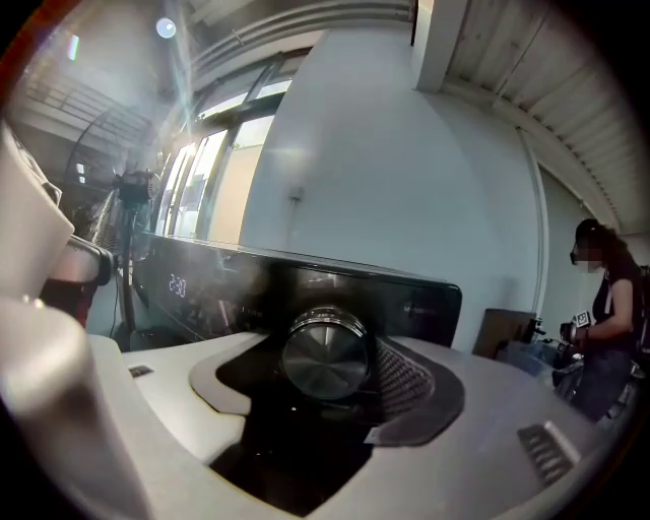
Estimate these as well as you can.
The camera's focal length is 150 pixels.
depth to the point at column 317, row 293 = 10 centimetres.
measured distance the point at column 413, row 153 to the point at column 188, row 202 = 258 centimetres.
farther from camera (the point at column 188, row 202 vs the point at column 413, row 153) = The point at column 188, row 202.
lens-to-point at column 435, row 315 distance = 9 centimetres.
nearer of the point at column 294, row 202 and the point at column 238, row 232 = The point at column 294, row 202.
